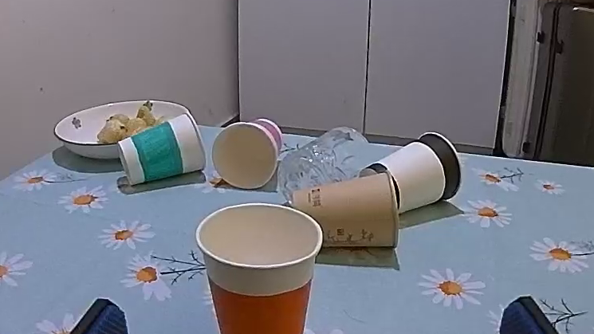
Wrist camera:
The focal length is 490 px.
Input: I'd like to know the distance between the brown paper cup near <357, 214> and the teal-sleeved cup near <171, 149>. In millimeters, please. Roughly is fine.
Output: 249
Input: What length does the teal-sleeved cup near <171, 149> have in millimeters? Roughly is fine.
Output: 97
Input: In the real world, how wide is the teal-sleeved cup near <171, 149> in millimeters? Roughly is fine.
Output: 62
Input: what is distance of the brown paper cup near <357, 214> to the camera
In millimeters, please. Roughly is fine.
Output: 414
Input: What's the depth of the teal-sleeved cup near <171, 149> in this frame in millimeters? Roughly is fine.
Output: 550
